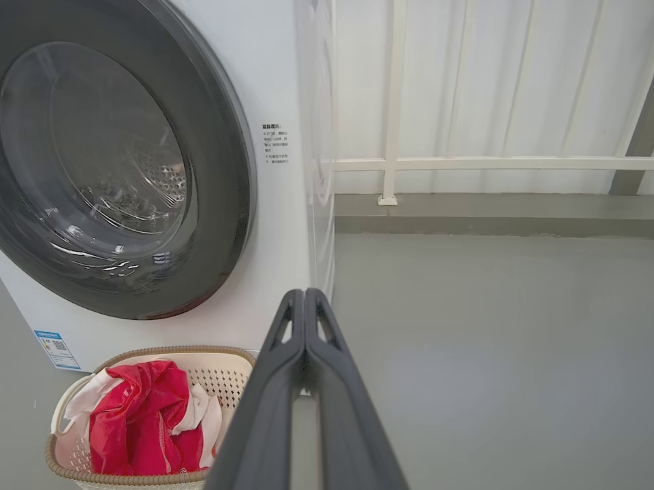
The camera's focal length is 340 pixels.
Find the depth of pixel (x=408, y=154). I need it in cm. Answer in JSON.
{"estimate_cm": 147.4}
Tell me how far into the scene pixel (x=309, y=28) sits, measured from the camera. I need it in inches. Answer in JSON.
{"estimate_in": 17.3}
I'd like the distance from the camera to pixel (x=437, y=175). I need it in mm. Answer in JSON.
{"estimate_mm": 1538}
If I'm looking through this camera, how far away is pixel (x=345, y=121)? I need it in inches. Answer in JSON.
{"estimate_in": 55.9}
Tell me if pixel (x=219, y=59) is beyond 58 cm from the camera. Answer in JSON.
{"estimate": false}
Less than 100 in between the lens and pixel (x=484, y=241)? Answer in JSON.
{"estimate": true}
